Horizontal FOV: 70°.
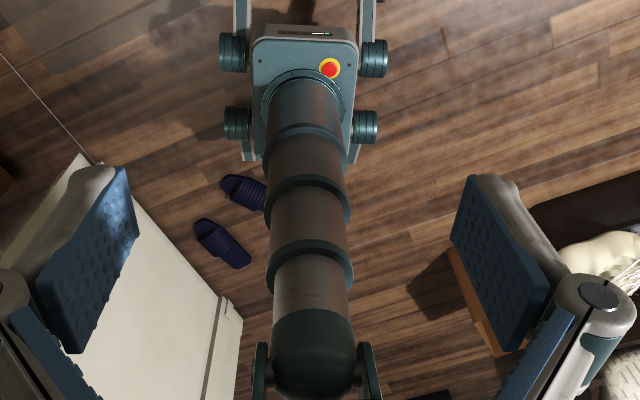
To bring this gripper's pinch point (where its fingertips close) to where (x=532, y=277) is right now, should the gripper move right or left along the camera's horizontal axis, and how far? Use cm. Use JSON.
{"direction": "right", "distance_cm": 5.2}

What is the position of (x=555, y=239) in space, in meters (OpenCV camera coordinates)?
(0.826, 0.139, 1.596)

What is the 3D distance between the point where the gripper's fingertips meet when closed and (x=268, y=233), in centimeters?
168.9

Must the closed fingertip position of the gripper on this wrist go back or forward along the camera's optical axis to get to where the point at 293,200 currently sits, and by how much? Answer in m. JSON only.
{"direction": "forward", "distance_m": 0.548}

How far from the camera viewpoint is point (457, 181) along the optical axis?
1.696 m

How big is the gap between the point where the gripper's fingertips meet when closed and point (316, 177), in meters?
0.574

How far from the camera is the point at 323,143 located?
81.2 cm

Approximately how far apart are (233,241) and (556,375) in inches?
69.21

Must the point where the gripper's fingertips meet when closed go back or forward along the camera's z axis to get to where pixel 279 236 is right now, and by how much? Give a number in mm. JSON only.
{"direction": "forward", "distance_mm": 501}

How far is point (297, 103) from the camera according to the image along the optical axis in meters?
0.904

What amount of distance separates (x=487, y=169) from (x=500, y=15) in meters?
0.548

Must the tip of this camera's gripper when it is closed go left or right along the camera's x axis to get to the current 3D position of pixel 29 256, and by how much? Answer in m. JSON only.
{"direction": "left", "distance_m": 0.055}

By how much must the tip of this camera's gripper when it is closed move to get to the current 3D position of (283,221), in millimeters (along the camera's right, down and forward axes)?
(-47, 30, 521)

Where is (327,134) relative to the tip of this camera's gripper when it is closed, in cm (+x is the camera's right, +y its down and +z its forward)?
(2.0, -12.0, 69.3)

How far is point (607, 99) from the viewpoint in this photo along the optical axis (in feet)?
4.989

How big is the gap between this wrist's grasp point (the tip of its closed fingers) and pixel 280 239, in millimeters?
499

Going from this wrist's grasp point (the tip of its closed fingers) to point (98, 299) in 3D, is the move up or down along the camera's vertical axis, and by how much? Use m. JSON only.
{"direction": "down", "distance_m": 0.024}

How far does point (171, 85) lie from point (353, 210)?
0.789m

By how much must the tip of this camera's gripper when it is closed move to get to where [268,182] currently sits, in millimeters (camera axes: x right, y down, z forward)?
(-81, -30, 638)

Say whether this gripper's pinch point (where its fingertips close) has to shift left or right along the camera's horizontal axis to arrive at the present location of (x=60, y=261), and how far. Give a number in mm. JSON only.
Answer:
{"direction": "left", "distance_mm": 48}
